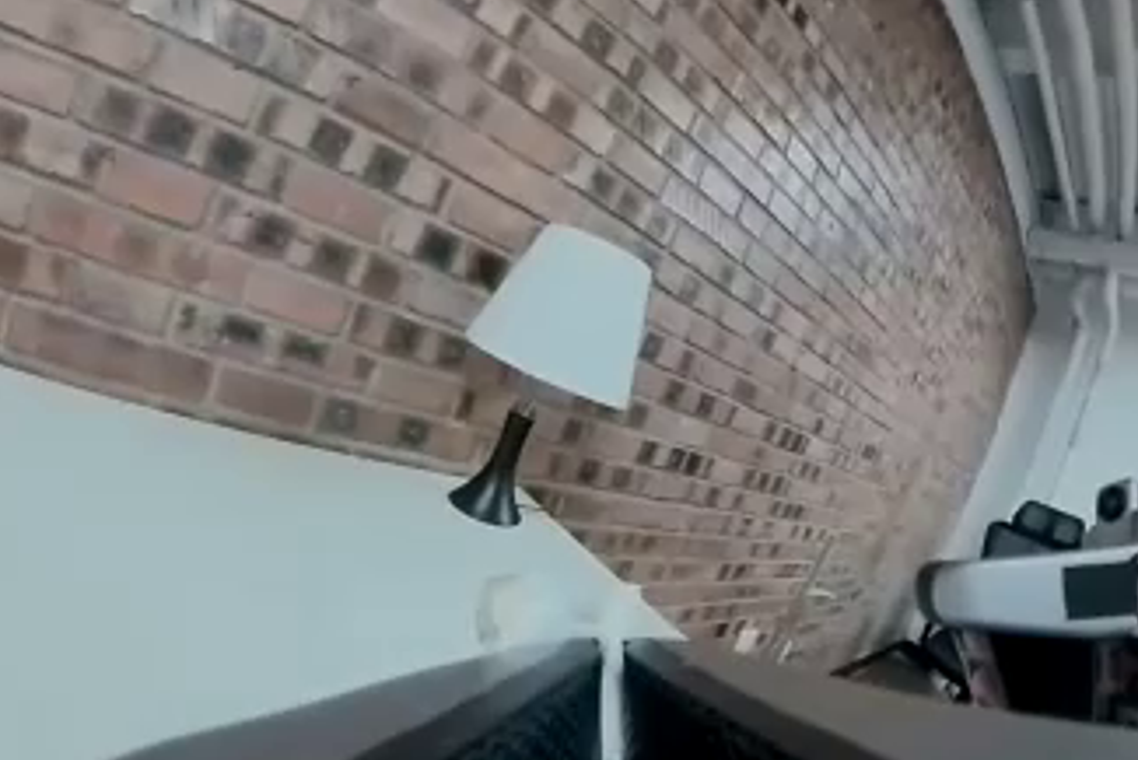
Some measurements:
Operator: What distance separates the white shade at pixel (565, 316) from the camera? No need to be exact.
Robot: Around 570 millimetres.
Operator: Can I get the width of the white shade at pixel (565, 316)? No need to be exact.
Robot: Approximately 169 millimetres.
